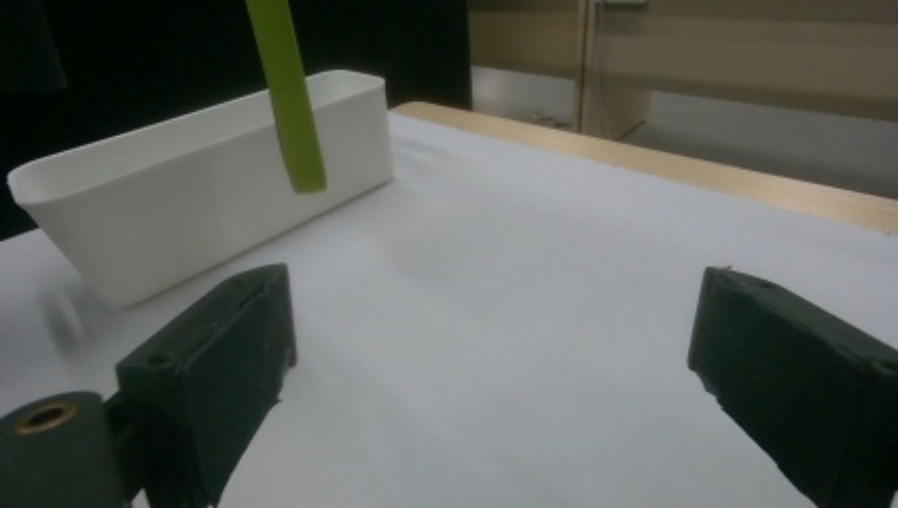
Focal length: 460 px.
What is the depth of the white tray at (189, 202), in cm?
33.6
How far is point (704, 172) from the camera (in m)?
0.445
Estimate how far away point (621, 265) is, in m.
0.316
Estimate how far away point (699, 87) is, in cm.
148.0
